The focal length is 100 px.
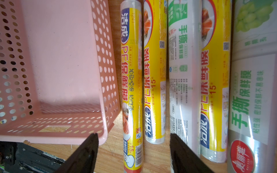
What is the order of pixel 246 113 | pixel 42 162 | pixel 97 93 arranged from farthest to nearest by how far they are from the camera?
1. pixel 42 162
2. pixel 97 93
3. pixel 246 113

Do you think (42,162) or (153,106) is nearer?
(153,106)

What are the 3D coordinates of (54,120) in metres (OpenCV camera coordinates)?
(-0.190, 0.078, 0.226)

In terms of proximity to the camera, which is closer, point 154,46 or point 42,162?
point 154,46

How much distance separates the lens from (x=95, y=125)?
19.0cm

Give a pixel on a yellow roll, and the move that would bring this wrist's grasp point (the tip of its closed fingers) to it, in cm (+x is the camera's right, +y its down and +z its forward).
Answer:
(131, 75), offset (-0.8, -6.7, 7.7)

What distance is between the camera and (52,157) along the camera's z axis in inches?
11.06

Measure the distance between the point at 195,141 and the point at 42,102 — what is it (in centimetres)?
36.6

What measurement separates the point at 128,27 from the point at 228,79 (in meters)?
0.174

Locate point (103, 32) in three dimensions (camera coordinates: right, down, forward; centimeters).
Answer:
(-5.7, -8.7, 17.3)

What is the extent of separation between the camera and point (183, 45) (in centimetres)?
14.3

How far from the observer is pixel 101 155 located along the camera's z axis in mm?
244

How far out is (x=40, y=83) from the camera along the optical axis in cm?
25.6

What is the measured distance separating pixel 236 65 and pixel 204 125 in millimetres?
97

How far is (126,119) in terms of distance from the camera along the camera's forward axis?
0.594 feet

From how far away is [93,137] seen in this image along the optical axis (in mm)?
89

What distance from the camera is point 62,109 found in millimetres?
253

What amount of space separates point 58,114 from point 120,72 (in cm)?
19.9
